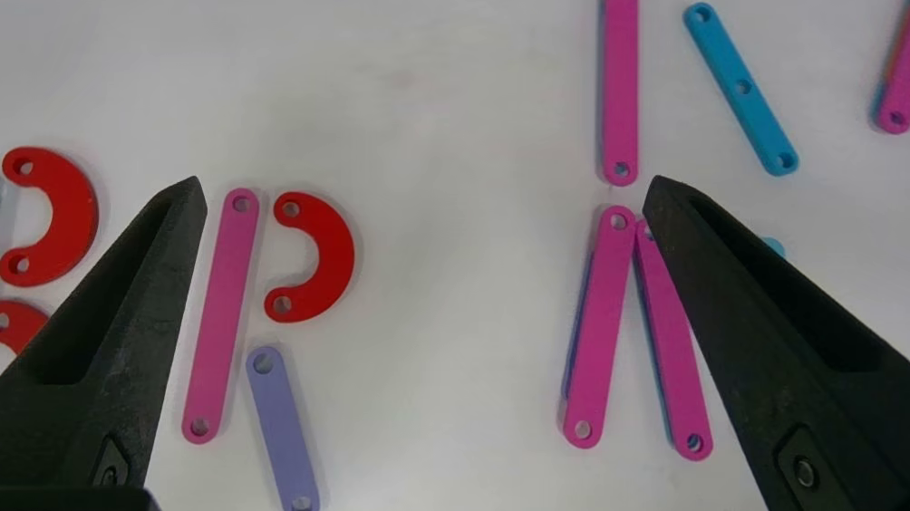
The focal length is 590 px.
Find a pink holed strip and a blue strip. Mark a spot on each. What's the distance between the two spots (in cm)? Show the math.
Pink holed strip: pixel (586, 395), depth ≈ 30.1 cm
Blue strip: pixel (776, 153), depth ≈ 34.6 cm
Difference across the image ≈ 18.4 cm
Depth difference = 34.6 - 30.1 = 4.5 cm
Straight-line distance = √(difference across the image² + depth difference²) = √(18.4² + 4.5²) = 18.9 cm
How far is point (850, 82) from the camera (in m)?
0.369
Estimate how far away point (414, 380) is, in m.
0.304
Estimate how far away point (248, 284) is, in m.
0.305
